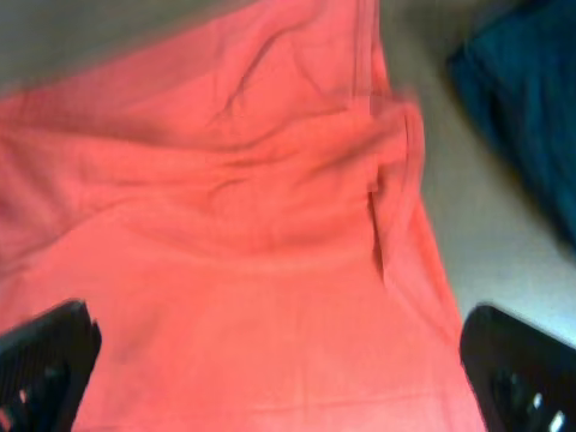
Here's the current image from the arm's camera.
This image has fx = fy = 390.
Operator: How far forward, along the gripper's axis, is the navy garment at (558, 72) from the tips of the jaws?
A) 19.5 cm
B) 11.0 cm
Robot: A)
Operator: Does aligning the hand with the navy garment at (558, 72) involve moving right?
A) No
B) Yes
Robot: B)
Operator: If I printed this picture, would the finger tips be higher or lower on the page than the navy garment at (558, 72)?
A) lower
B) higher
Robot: A)
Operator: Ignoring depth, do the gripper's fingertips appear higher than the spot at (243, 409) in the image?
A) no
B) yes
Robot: B)
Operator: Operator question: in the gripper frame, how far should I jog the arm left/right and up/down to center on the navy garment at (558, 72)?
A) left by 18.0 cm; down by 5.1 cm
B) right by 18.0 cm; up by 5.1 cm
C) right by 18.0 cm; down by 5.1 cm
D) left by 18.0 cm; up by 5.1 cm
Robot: B)
